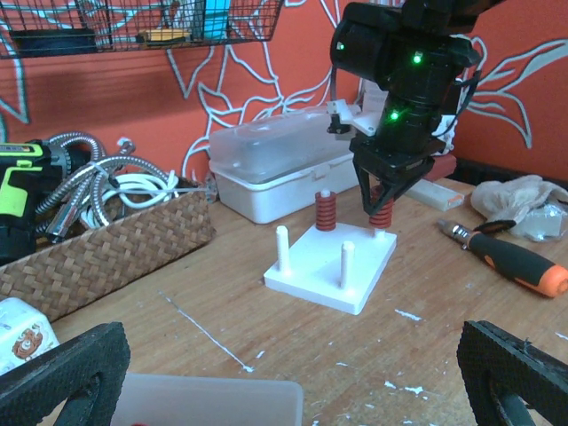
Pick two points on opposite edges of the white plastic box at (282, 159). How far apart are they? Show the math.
True size ~ 16.6 cm
Edge pixels: (272, 117), (296, 210)
Size in the image = sqrt((296 - 272)**2 + (210 - 117)**2) = 96 px
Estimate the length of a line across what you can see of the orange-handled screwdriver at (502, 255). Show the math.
True size ~ 3.6 cm
Edge pixels: (496, 270), (508, 243)
Size in the image = sqrt((508 - 496)**2 + (270 - 243)**2) = 30 px
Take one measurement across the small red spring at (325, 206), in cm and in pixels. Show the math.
True size ~ 5.8 cm
Edge pixels: (325, 190), (325, 230)
Size in the image = 230 - 190 = 40 px
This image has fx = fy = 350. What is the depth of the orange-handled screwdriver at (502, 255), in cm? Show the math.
Distance from the camera = focal length * true size / size in the image = 350 * 3.6 / 30 = 42.0 cm
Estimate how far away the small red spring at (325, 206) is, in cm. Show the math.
Distance from the camera = focal length * true size / size in the image = 350 * 5.8 / 40 = 50.8 cm
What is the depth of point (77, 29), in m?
0.373
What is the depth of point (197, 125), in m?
0.630
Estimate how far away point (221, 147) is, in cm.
56.4
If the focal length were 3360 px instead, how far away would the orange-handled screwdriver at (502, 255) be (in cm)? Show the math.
Distance from the camera = focal length * true size / size in the image = 3360 * 3.6 / 30 = 403.2 cm
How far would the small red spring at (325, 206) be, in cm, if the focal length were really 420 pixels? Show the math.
Distance from the camera = focal length * true size / size in the image = 420 * 5.8 / 40 = 60.9 cm
